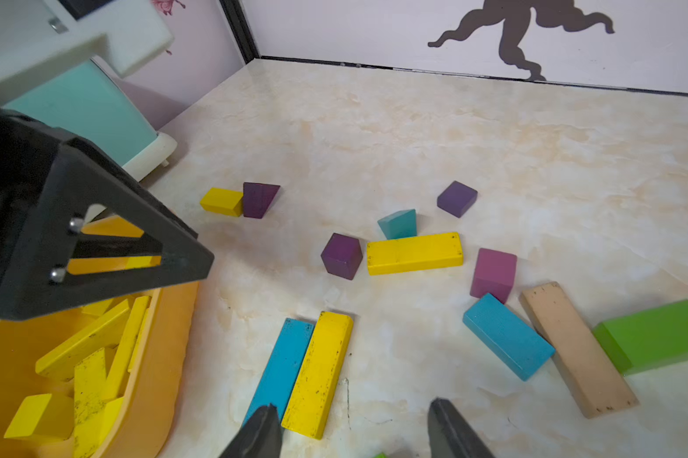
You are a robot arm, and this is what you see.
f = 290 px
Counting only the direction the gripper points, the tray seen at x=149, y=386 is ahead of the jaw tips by 91mm.
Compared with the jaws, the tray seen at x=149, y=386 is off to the left.
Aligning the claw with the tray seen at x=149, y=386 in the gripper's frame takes 154mm left and 94mm down.
